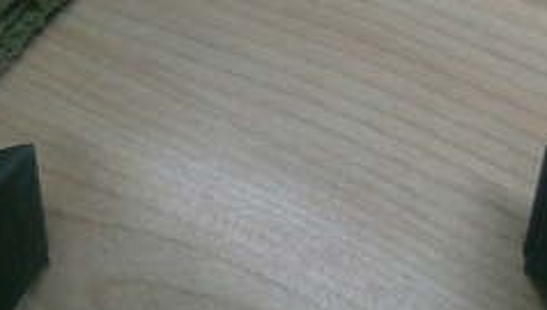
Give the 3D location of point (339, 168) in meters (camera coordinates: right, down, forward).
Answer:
(0.014, 0.003, 0.106)

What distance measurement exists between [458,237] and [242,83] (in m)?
0.055

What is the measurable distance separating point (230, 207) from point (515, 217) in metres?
0.057

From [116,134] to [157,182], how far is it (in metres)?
0.015

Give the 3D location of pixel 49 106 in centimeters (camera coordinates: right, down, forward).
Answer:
(-5.0, -1.1, 10.8)

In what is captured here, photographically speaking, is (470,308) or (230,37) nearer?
(470,308)

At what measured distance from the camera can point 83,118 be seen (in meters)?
0.108

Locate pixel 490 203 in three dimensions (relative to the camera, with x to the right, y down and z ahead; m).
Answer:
(0.044, 0.010, 0.105)

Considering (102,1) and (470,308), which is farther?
(102,1)

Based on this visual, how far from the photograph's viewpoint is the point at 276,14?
0.122 meters

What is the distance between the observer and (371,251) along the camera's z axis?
10.0 centimetres

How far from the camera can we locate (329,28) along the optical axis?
0.121 metres

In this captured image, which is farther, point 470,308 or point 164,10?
point 164,10

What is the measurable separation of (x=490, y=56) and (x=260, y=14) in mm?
55

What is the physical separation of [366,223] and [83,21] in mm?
81

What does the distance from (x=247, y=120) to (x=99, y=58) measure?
0.038 meters

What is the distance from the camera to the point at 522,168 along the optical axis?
10.9 cm

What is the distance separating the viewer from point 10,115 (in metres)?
0.107

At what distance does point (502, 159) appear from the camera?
109 mm

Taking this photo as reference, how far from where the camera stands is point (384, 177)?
0.106 metres

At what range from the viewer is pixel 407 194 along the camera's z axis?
105mm
